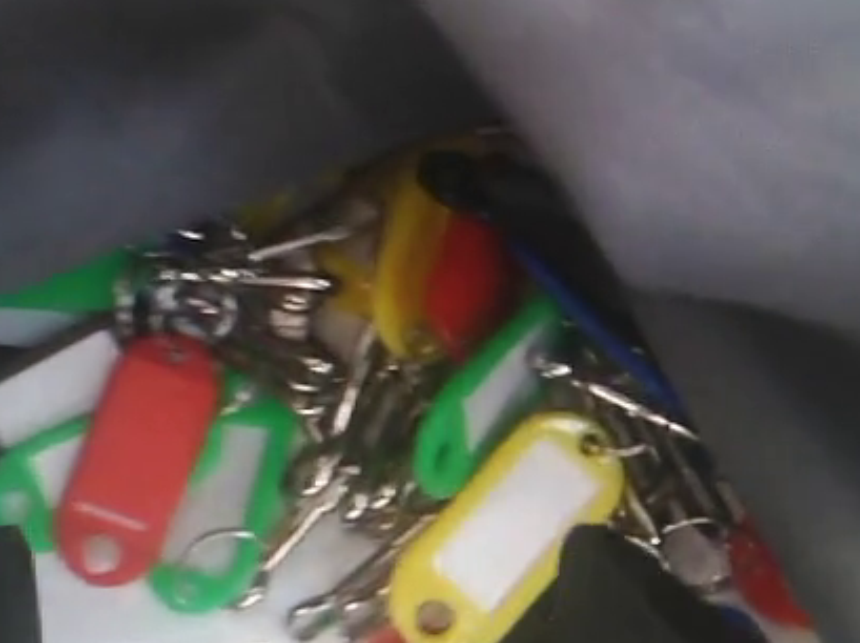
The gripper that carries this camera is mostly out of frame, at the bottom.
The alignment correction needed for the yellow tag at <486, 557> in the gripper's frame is 3.2 centimetres to the right and 2.2 centimetres down.
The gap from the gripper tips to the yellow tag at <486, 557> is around 6.1 centimetres.
